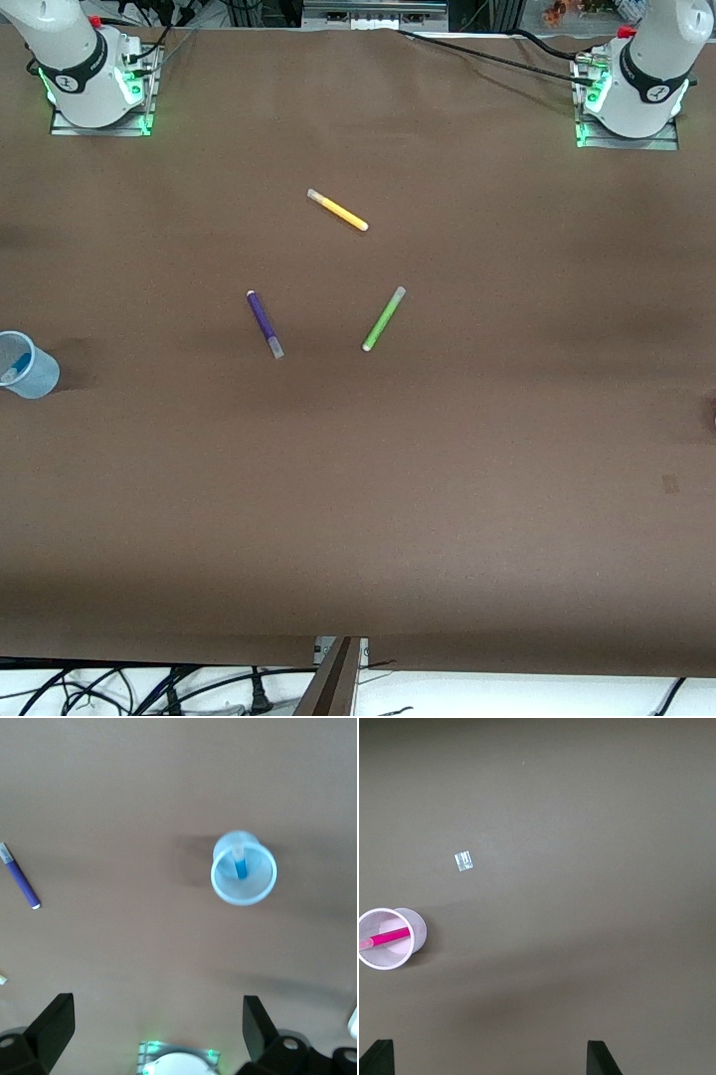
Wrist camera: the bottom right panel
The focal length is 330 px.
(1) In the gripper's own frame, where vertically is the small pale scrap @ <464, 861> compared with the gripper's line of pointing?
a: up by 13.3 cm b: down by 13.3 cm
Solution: a
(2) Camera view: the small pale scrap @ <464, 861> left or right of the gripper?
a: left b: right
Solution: a
